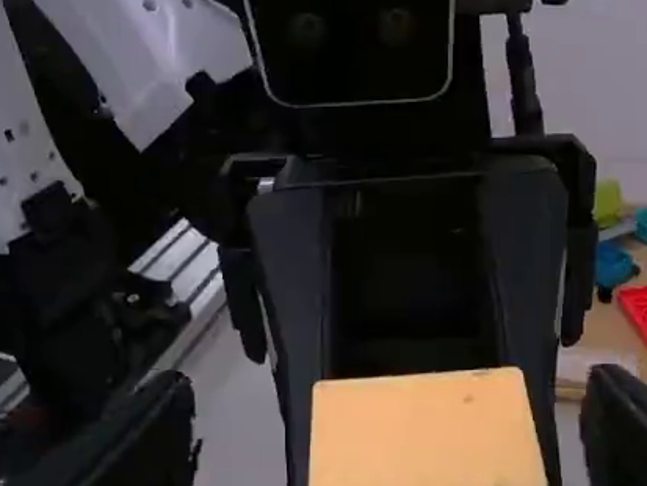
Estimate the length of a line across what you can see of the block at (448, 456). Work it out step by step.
Physical size ≈ 3.1 cm
Endpoints: (310, 456), (541, 456)
Apparent size = 541 − 310 = 231 px
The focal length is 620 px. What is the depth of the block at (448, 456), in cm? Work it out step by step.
Distance = focal length × physical size / apparent size = 620 × 3.1 / 231 = 8.3 cm
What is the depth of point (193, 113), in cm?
25.1
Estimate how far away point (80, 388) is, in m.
0.43
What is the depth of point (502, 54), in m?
0.75
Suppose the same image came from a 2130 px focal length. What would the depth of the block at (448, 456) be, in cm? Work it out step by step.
Distance = focal length × physical size / apparent size = 2130 × 3.1 / 231 = 28.6 cm
